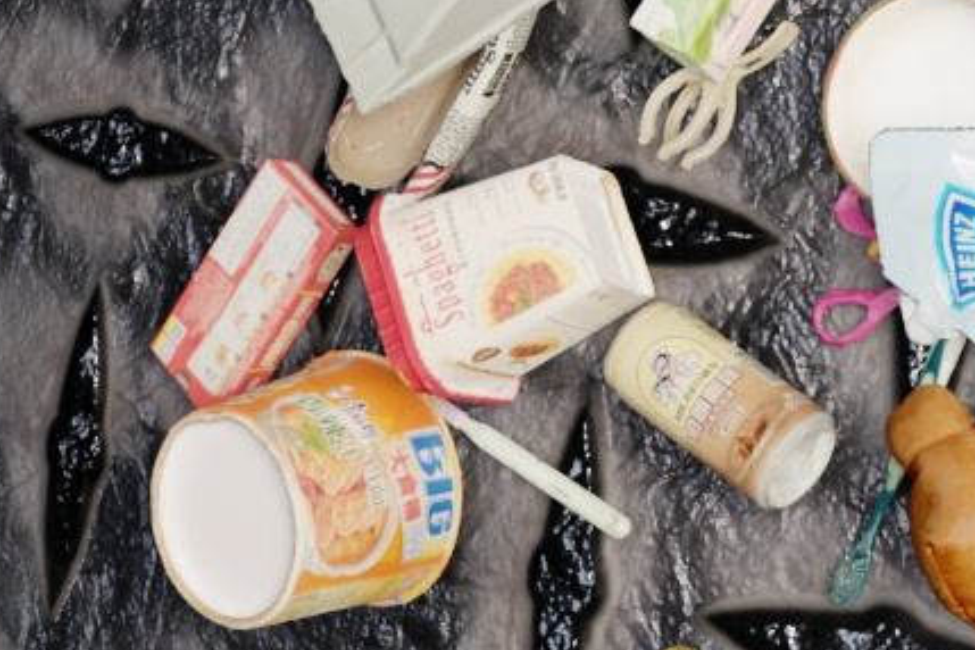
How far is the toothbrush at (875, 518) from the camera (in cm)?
103.3
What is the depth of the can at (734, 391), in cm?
106.8
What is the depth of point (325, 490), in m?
1.108
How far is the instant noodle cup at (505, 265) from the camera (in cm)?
112.3
